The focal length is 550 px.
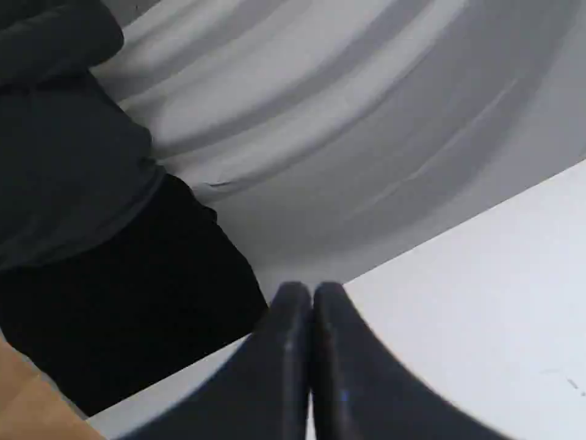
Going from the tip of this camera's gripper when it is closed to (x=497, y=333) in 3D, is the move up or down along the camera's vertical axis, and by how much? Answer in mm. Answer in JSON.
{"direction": "down", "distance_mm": 74}

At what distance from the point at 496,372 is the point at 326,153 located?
0.48 meters

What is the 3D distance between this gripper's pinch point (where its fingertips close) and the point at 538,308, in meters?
0.41

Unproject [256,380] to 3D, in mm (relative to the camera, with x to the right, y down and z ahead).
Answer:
(-5, 22, 77)

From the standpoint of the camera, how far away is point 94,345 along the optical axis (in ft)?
2.76

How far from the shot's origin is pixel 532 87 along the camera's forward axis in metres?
0.87

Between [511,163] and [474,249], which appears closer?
[474,249]

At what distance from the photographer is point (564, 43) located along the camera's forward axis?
0.85 meters

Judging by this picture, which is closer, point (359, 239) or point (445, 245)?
point (445, 245)

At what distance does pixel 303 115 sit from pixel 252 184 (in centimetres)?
13.6

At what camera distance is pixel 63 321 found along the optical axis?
2.701 ft

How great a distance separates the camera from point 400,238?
0.94m

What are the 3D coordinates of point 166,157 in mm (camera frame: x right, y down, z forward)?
(-195, -96, 862)

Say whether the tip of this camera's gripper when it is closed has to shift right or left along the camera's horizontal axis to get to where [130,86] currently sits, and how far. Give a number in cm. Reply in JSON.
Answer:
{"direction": "left", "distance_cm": 24.4}

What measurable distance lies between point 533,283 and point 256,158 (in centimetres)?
47.3

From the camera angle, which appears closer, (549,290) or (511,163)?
(549,290)

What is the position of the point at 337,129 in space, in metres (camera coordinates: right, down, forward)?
(0.068, -0.139, 0.842)

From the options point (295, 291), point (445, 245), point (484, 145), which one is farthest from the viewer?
point (484, 145)

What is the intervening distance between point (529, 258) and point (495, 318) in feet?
0.27

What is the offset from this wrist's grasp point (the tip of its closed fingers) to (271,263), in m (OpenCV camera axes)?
(-0.041, 0.051, 0.829)

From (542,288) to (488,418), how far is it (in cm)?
14.0

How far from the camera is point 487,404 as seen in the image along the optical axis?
42.4 cm

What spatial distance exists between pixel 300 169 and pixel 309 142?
0.155ft

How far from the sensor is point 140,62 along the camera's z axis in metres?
0.81

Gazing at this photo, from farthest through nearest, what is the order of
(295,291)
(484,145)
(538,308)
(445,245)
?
(484,145)
(445,245)
(538,308)
(295,291)

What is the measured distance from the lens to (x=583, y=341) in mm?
418

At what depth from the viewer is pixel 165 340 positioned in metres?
0.87
